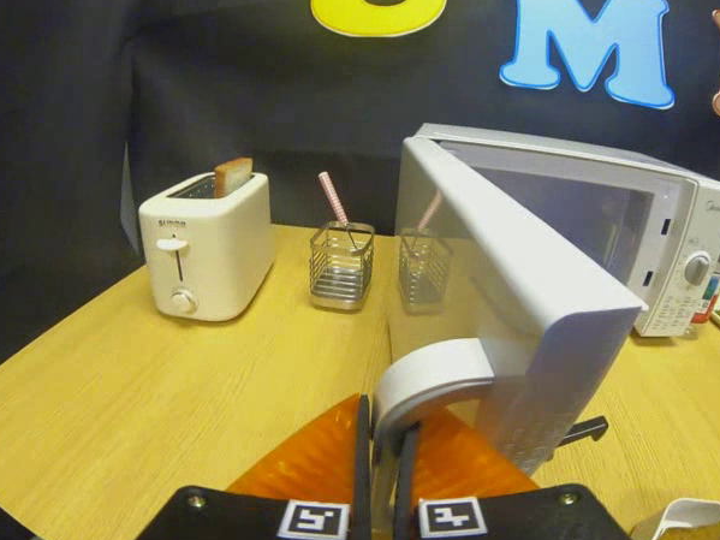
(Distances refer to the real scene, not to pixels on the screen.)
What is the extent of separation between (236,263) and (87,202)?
1.928 ft

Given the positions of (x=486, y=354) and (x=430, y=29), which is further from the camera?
(x=430, y=29)

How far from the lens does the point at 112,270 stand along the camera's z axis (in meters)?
0.881

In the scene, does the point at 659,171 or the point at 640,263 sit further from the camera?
the point at 640,263

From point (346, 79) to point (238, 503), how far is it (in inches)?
30.40

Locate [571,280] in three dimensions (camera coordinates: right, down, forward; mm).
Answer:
(55, 4, 93)

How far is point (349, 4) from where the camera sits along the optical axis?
0.600 metres

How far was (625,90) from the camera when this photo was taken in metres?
0.535

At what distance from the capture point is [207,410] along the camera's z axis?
34.8cm

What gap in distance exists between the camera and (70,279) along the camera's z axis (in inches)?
29.43

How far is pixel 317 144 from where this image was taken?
0.752 metres

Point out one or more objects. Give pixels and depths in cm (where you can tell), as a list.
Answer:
- microwave [637, 217]
- desk [166, 396]: 36.1 cm

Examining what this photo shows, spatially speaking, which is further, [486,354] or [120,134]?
[120,134]

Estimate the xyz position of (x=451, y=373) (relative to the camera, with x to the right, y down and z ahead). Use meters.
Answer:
(0.027, 0.036, 0.113)

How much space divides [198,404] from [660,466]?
1.496 ft

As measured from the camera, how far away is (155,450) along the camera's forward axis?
29.0 cm

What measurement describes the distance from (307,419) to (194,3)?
3.167 feet

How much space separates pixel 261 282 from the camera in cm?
58.5
